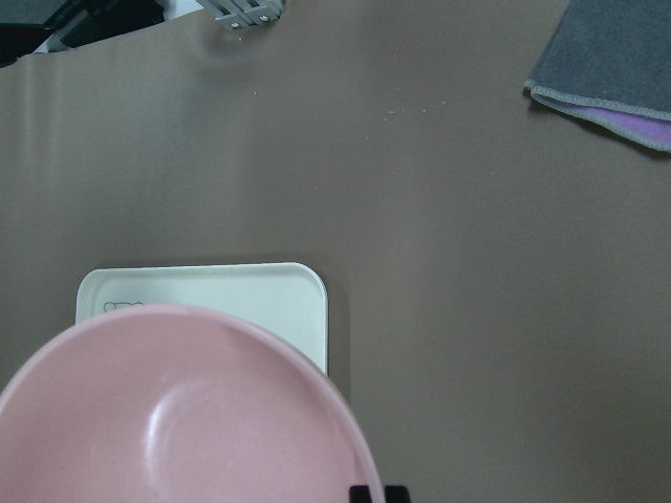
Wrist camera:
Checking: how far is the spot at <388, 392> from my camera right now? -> Roughly 393 millimetres.
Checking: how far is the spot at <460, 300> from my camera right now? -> Roughly 375 millimetres.
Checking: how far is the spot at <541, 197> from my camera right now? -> Roughly 357 millimetres.
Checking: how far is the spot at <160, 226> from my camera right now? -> Roughly 510 millimetres.
